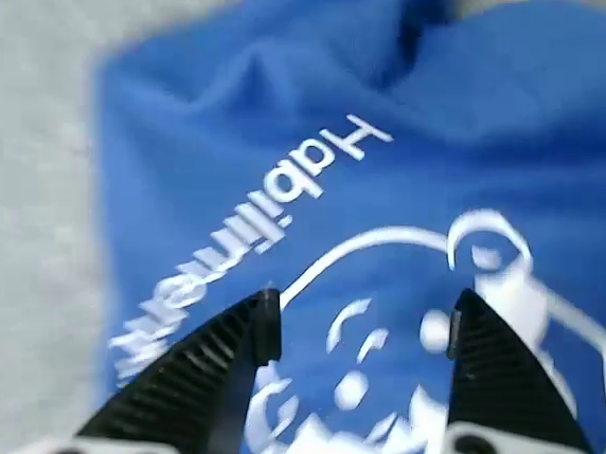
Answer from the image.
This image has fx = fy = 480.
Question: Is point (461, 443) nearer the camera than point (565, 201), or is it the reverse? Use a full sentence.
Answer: In this photo, of point (461, 443) and point (565, 201), the one closer to the camera is point (461, 443).

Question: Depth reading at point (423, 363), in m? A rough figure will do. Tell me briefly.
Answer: The camera depth at point (423, 363) is 0.18 m.

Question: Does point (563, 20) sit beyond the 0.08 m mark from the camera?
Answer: Yes

